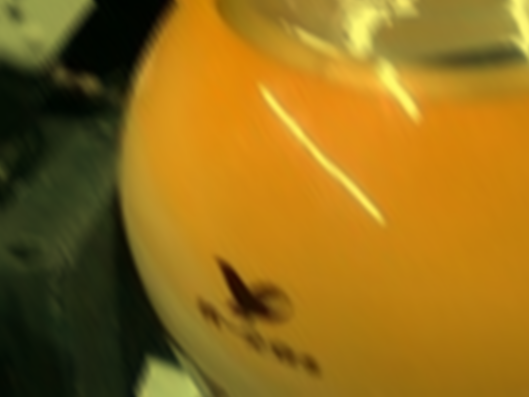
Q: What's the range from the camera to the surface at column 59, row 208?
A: Roughly 0.082 meters
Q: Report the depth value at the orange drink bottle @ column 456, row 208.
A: Roughly 0.056 meters
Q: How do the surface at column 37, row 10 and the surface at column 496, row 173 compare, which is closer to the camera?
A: The surface at column 496, row 173
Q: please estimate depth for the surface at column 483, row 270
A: Roughly 0.056 meters
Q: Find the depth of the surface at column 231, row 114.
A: Roughly 0.063 meters
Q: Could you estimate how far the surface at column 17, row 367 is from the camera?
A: Roughly 0.076 meters
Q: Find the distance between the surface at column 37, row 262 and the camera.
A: Roughly 0.073 meters
